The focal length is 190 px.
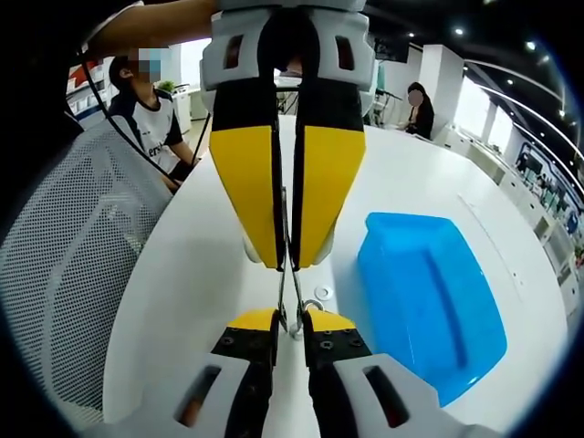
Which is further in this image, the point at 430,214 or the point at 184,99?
the point at 184,99

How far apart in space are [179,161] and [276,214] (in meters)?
0.886

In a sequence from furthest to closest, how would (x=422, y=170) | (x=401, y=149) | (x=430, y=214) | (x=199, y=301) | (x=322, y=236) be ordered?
1. (x=401, y=149)
2. (x=422, y=170)
3. (x=430, y=214)
4. (x=199, y=301)
5. (x=322, y=236)

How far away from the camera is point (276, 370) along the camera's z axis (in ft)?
0.359

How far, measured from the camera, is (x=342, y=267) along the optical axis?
0.181 metres

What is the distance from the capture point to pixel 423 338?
12.1 cm

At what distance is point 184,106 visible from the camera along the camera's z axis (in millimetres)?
2432

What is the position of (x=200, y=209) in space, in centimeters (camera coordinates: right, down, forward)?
(-12.0, -1.7, 22.6)

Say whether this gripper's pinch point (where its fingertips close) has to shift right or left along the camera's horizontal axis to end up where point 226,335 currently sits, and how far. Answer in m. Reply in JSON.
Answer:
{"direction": "left", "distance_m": 0.034}

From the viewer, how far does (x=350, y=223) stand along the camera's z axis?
0.753 ft

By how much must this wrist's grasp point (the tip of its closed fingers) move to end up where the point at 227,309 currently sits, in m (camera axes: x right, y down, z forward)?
(-0.059, 0.010, 0.015)

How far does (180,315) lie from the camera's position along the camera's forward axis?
0.129m

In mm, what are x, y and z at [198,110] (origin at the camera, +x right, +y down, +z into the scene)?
(-1929, -2263, 3078)

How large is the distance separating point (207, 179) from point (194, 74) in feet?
15.161

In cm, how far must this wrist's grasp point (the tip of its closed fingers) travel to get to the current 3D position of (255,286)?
5.1

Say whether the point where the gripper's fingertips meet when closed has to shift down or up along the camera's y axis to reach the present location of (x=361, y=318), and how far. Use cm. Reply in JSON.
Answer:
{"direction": "down", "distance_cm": 2.0}

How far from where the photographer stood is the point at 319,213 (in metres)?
0.060

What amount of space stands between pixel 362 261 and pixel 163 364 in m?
0.200

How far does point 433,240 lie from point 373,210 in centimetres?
9.6

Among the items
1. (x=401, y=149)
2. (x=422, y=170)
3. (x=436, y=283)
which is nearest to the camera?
(x=436, y=283)

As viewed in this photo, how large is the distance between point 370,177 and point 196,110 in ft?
13.371

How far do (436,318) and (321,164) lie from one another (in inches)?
7.49

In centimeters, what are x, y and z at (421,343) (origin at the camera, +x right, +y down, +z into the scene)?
(11.3, 10.7, 11.8)

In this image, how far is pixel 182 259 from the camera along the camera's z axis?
17.0cm

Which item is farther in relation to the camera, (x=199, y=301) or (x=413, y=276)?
(x=413, y=276)

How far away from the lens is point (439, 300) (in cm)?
14.9

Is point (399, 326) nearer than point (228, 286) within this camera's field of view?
Yes
